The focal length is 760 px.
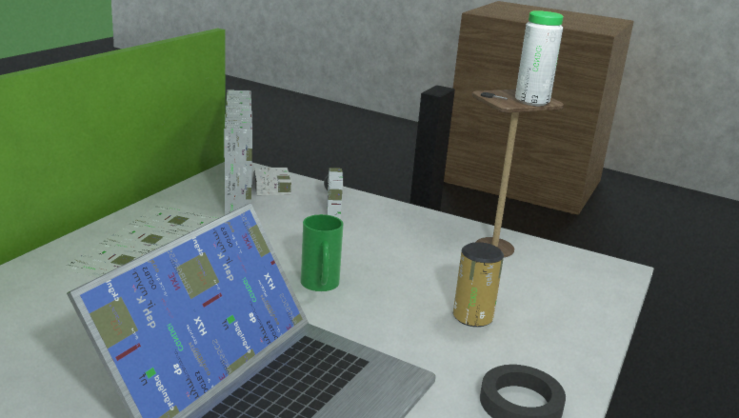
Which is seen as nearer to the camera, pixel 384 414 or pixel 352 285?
pixel 384 414

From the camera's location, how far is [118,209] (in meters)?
1.551

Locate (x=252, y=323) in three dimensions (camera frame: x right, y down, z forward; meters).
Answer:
(-0.164, 0.161, 1.076)

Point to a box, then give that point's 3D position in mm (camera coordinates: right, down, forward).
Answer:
(272,181), at (-205, -59, 1617)

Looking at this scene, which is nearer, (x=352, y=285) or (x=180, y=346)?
(x=180, y=346)

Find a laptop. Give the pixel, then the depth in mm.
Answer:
[234, 344], 1040 mm

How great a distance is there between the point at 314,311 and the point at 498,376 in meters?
0.319

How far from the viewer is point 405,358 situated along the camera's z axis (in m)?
1.116

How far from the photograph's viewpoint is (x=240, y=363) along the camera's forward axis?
3.404 ft

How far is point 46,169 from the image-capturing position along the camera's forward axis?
1356 mm

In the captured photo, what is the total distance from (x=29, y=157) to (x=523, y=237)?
3.054ft

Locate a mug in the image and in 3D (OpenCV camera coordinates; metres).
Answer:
[321, 252], at (-0.078, 0.072, 1.245)

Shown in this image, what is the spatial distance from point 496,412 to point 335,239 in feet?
1.301

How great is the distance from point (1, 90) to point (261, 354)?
61.5 cm

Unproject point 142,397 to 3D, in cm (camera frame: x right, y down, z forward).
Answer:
(-27.0, 22.4, 90.8)

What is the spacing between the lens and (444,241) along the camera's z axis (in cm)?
148.5

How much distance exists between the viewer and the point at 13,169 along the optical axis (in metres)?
1.293

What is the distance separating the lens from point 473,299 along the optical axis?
3.886 ft

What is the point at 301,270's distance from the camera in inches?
50.60
